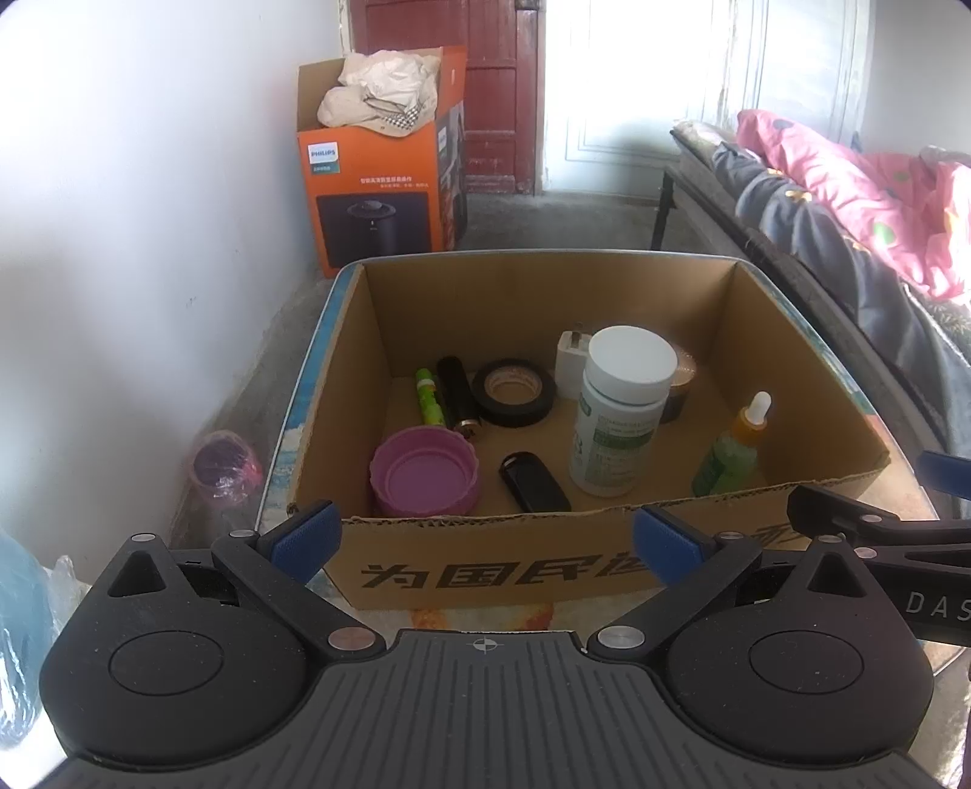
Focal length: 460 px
Q1. A horizontal scan of the image sees the black cylinder at pixel (457, 394) before the white-capped bottle at pixel (622, 419). At which edge, right or left, does the scan finish?
A1. right

Q2. In a mirror-image copy of this photo, is the black tape roll to the left or right of the green dropper bottle at pixel (731, 453)?
A2. right

Q3. In image terms, which way, left or right, should the gripper shift to go from the black tape roll over to the green dropper bottle at pixel (731, 453)?
A3. right

Q4. If a finger tracing straight across the picture must touch the white-capped bottle at pixel (622, 419) before the black cylinder at pixel (457, 394), does it start from the left or right?
A4. right

Q5. If the black tape roll and the white-capped bottle at pixel (622, 419) were lined up directly in front of the lens without changing how far each is from it, which would stay fully visible, the white-capped bottle at pixel (622, 419) or the black tape roll?
A5. the white-capped bottle

